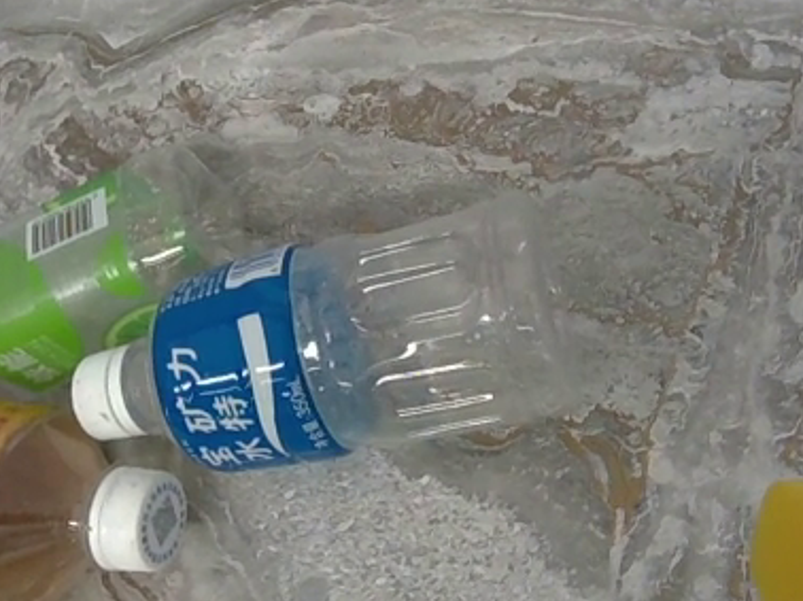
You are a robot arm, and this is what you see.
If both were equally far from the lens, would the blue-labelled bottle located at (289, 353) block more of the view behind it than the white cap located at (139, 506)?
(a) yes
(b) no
(a) yes
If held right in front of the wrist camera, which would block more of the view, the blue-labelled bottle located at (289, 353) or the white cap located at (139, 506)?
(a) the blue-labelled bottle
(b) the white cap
(a) the blue-labelled bottle
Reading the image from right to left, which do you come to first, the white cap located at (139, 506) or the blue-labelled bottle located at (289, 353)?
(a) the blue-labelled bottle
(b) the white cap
(a) the blue-labelled bottle
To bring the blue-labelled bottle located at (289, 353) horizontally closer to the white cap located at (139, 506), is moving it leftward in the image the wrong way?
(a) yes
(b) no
(b) no
